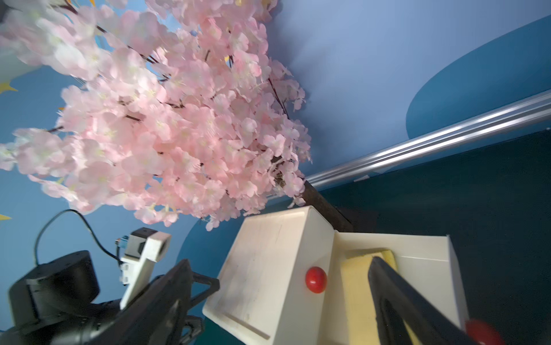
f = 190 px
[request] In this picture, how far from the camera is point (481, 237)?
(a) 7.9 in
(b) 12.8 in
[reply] (b) 12.8 in
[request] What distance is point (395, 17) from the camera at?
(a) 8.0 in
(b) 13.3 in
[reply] (b) 13.3 in
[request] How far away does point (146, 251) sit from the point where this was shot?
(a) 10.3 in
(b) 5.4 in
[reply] (a) 10.3 in
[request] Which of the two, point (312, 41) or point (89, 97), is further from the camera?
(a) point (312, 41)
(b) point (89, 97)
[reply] (a) point (312, 41)
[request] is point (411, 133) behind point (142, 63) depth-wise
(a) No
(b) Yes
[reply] (b) Yes
